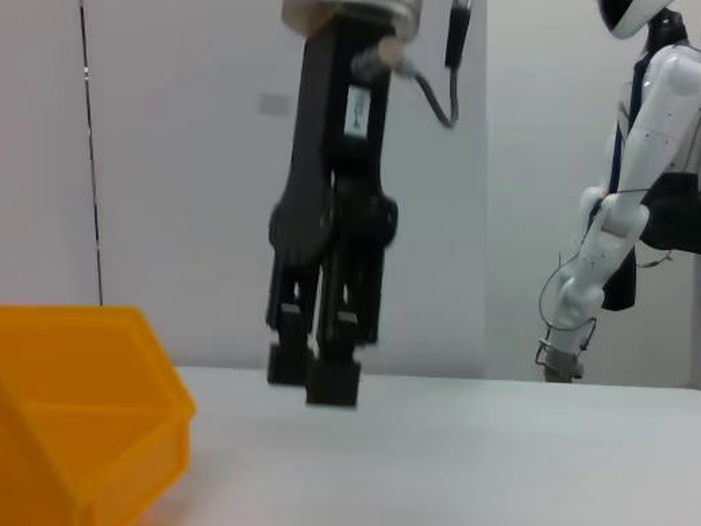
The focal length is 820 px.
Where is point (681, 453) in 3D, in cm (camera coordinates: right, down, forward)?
(22.4, 13.0, 57.5)

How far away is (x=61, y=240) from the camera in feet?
2.789

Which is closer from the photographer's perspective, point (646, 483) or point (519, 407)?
point (646, 483)

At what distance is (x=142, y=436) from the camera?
471 mm

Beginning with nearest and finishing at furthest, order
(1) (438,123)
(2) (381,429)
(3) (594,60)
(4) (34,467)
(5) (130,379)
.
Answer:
(4) (34,467) → (5) (130,379) → (2) (381,429) → (1) (438,123) → (3) (594,60)

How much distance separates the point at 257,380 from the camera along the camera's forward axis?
2.524ft

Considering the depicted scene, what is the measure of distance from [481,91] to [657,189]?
1.324 m

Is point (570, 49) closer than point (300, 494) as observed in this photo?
No

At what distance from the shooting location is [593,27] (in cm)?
243.2

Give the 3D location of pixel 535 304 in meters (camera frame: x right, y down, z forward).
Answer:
(0.567, 0.129, 2.562)

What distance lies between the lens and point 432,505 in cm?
49.5

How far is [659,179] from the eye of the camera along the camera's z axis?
6.396 ft

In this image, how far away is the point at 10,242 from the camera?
2.818ft

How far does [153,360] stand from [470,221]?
1.279 feet

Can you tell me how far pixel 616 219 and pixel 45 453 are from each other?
166.8 cm

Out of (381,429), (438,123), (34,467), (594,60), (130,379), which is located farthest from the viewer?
(594,60)

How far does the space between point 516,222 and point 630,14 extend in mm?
757

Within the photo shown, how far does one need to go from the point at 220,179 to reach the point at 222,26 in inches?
5.79

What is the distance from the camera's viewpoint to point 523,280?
2.565 meters

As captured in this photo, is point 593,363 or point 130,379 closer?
point 130,379

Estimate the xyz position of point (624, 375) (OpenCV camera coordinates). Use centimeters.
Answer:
(84.7, 34.9, 260.8)

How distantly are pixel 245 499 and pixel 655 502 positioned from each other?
0.803 ft

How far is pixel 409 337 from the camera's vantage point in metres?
0.799
